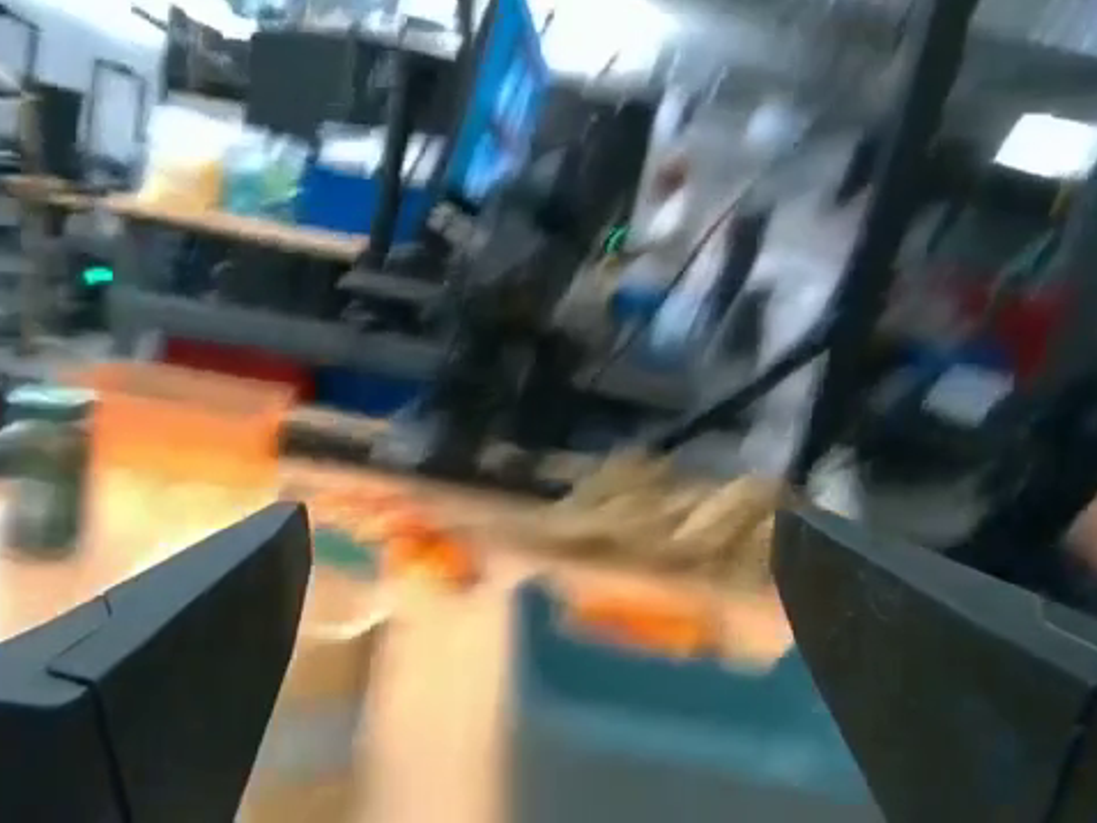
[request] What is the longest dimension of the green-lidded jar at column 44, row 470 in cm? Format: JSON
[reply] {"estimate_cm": 10.8}
